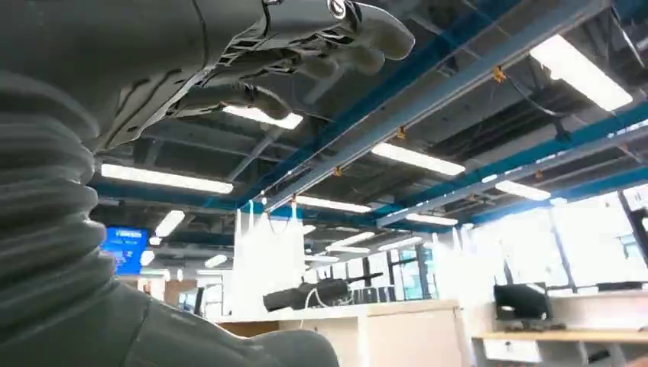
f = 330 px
camera range to the spot at (x=458, y=310) (centimetres): 51
